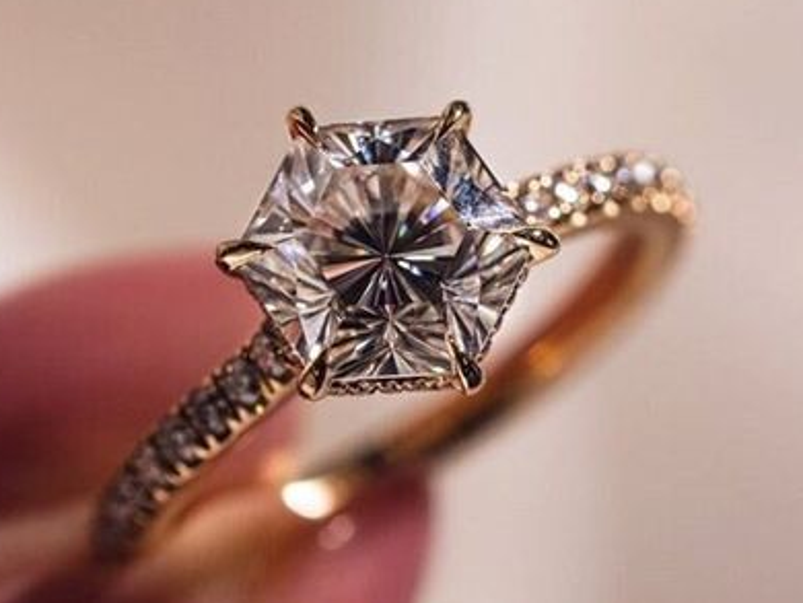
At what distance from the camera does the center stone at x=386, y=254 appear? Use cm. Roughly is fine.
approx. 8 centimetres
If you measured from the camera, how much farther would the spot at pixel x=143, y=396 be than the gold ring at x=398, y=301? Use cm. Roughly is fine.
approx. 3 centimetres
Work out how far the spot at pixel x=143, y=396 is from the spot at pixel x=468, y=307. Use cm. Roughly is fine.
approx. 3 centimetres
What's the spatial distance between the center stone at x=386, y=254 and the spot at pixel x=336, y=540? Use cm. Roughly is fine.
approx. 3 centimetres
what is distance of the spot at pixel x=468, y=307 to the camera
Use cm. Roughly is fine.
approx. 9 centimetres
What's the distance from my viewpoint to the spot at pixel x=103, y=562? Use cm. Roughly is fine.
approx. 10 centimetres
